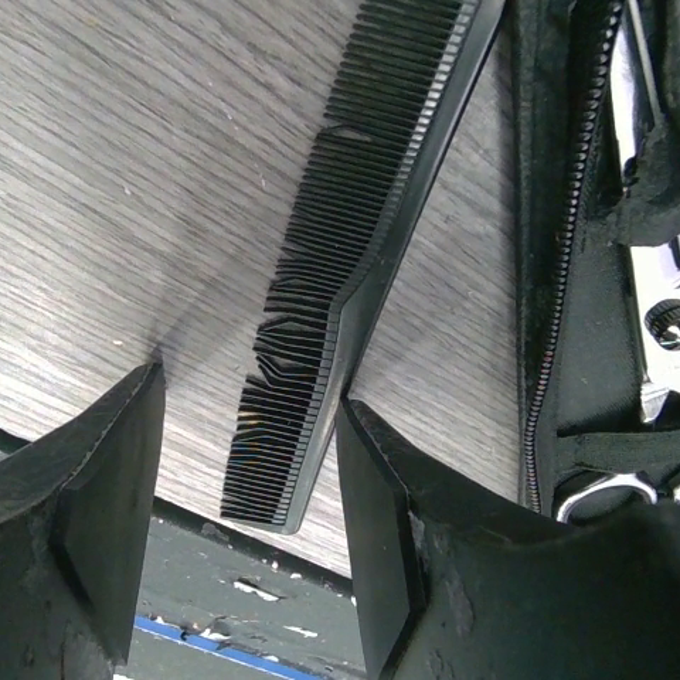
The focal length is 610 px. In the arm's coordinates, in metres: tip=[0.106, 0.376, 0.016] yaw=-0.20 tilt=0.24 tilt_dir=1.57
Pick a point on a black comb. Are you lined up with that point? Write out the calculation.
Black comb: pixel (417, 48)
Where the gripper would land: (252, 399)
Error right in the picture ≈ 0.027 m
Error up in the picture ≈ 0.082 m
Picture right, in the arm's axes = (cos(yaw), sin(yaw)) = (cos(-0.20), sin(-0.20)) = (0.980, -0.199)
Picture up, in the arm's axes = (-sin(yaw), cos(yaw)) = (0.199, 0.980)
Move = error right · picture right + error up · picture up = 0.027 · (0.980, -0.199) + 0.082 · (0.199, 0.980) = (0.043, 0.075) m
Target = tip + move = (0.106, 0.376) + (0.043, 0.075) = (0.149, 0.451) m
Distance to move = √(0.043² + 0.075²) = 0.086 m
Lined up (within 0.02 m)? 0.086 ≥ 0.02, so no
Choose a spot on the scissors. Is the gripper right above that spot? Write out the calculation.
Scissors: pixel (667, 315)
Where the gripper would land: (252, 399)
Error right in the picture ≈ 0.081 m
Error up in the picture ≈ 0.038 m
Picture right, in the arm's axes = (cos(yaw), sin(yaw)) = (cos(-0.20), sin(-0.20)) = (0.980, -0.199)
Picture up, in the arm's axes = (-sin(yaw), cos(yaw)) = (0.199, 0.980)
Move = error right · picture right + error up · picture up = 0.081 · (0.980, -0.199) + 0.038 · (0.199, 0.980) = (0.087, 0.021) m
Target = tip + move = (0.106, 0.376) + (0.087, 0.021) = (0.193, 0.397) m
Distance to move = √(0.087² + 0.021²) = 0.089 m
Lined up (within 0.02 m)? 0.089 ≥ 0.02, so no
